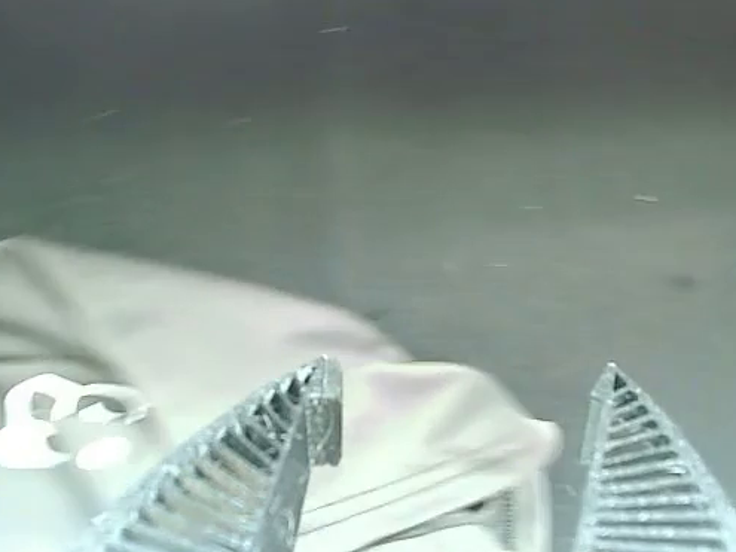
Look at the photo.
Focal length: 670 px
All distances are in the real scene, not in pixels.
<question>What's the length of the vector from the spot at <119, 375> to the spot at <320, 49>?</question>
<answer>Close to 174 millimeters.</answer>
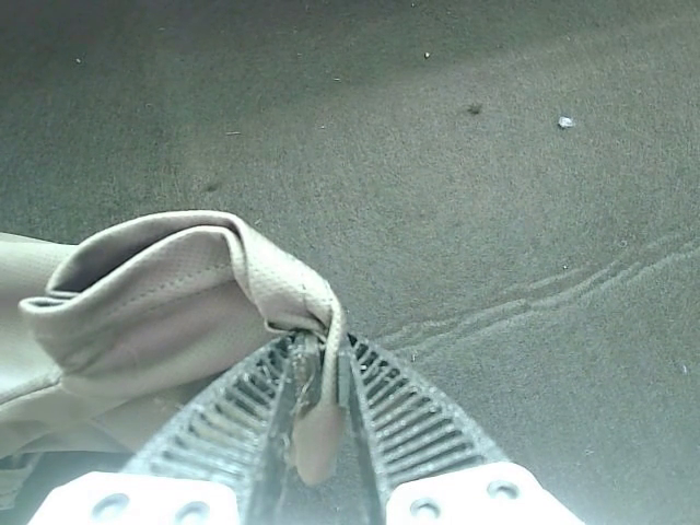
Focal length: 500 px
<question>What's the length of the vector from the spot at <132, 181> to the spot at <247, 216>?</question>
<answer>Close to 63 millimeters.</answer>
